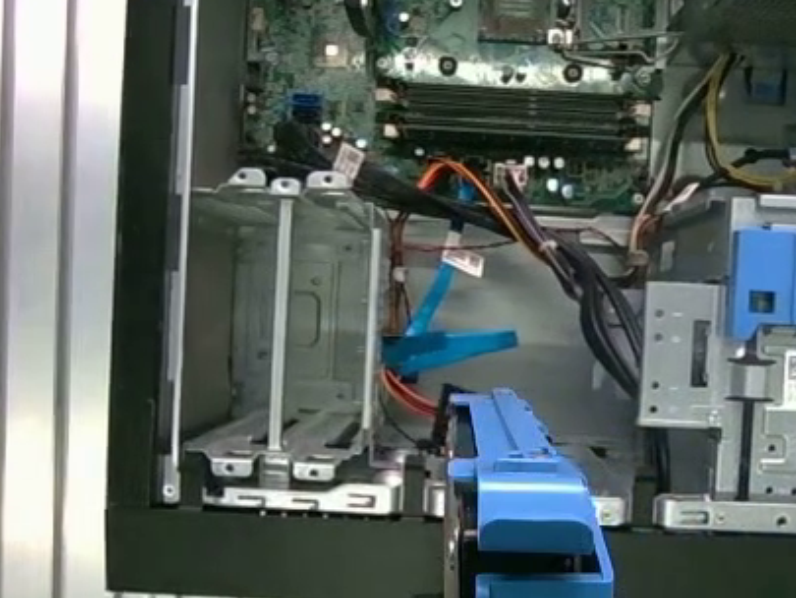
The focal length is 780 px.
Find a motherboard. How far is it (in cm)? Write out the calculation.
Position in the image: (462, 4)
Endpoints: (250, 16), (670, 32)
Apparent size = √((670 - 250)² + (32 - 16)²) = 420 px
Real size ≈ 24.6 cm
Distance from the camera = focal length · real size / apparent size = 780 · 24.6 / 420 = 45.7 cm
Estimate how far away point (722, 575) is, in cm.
32.0
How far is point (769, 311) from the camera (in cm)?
32.1
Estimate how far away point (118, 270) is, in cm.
31.2
